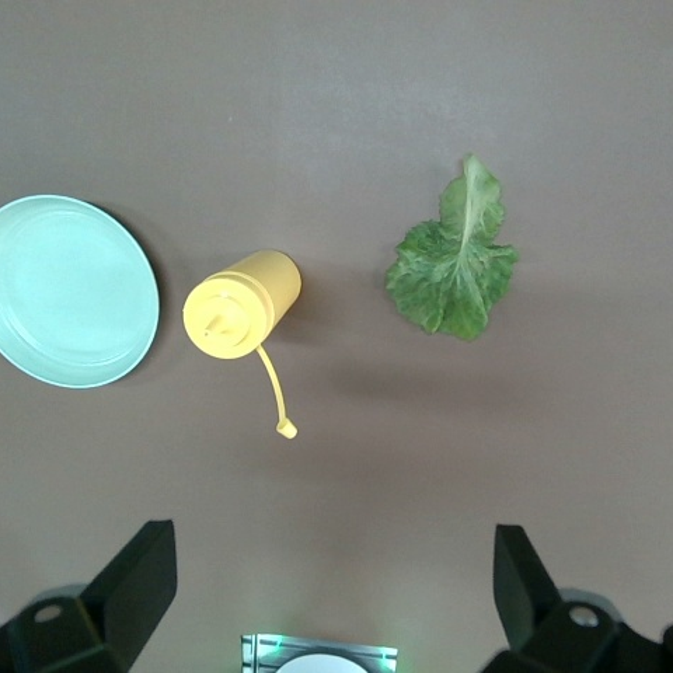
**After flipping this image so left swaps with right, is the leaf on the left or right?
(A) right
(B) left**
B

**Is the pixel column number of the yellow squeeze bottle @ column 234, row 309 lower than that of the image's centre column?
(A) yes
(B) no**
A

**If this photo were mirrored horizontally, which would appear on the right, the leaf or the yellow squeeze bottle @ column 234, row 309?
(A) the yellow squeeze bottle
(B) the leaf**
A

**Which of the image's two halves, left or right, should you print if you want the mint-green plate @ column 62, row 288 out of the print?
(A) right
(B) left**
A

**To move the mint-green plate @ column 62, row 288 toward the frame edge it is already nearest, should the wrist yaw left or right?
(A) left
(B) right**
B

